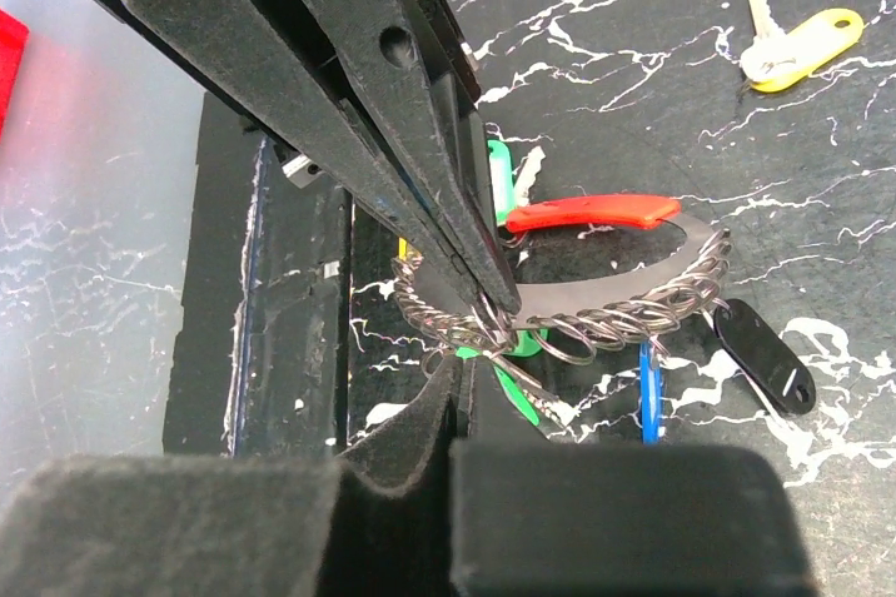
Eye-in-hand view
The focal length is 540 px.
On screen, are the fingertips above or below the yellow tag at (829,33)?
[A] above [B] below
[B] below

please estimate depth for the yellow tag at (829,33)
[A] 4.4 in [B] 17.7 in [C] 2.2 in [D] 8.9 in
[D] 8.9 in

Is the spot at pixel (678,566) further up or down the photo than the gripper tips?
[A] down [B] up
[A] down

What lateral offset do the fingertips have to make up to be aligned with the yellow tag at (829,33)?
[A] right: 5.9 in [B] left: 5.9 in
[A] right: 5.9 in

